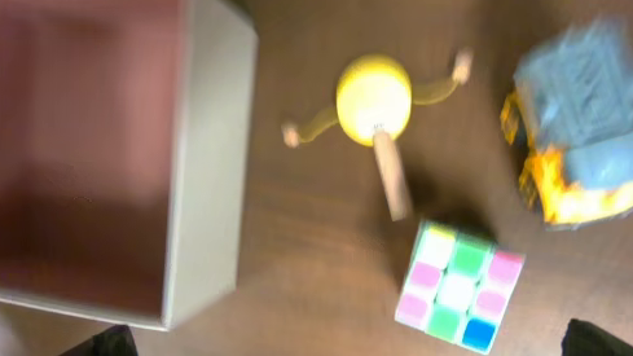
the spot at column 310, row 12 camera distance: 12.2 in
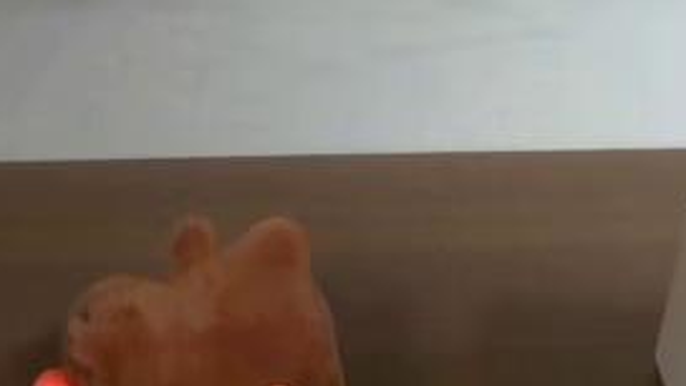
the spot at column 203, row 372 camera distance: 12.7 in
